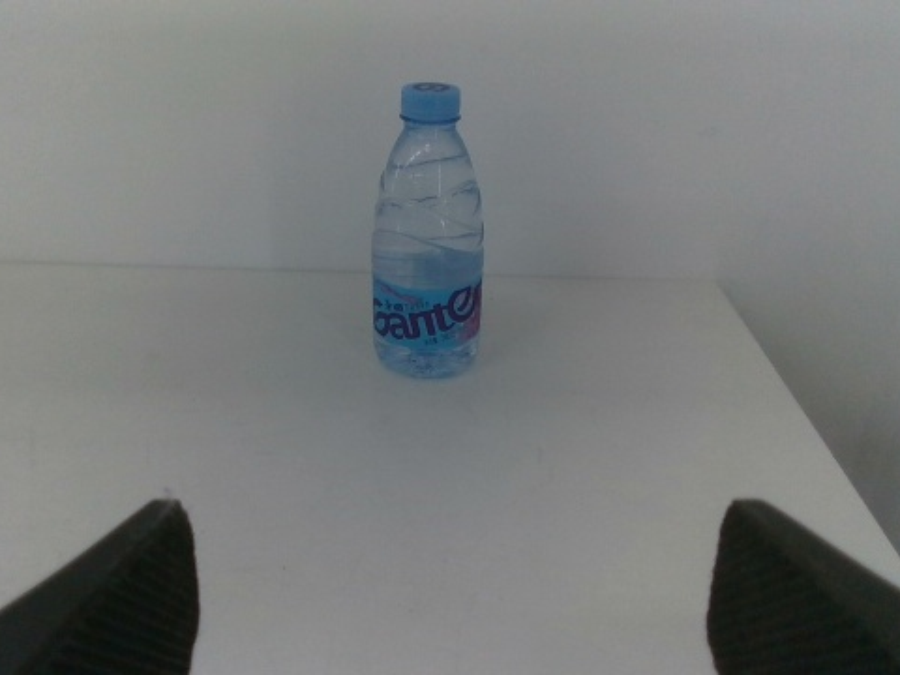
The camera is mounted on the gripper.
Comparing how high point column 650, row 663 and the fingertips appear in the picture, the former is lower.
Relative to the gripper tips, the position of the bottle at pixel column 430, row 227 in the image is higher.
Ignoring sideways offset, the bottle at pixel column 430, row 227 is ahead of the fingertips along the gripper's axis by 36.7 cm.
